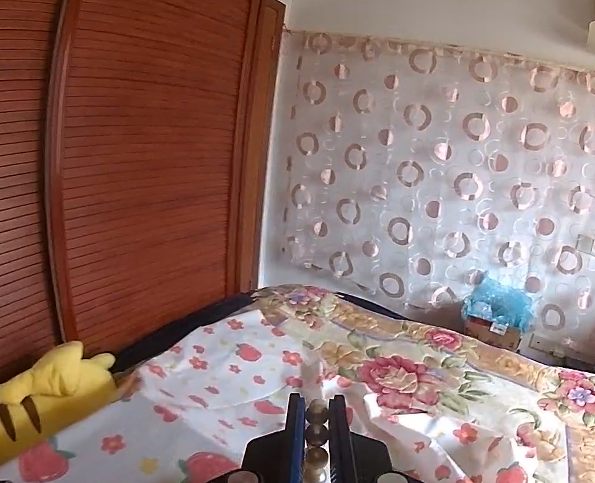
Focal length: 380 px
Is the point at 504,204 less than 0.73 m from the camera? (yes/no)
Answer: No
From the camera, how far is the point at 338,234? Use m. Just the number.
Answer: 2.257
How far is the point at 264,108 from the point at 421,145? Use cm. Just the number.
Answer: 94.4
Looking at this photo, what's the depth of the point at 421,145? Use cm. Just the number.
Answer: 192.3
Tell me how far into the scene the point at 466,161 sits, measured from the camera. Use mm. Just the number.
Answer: 1816
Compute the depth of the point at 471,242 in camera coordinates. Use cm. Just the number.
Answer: 187.9
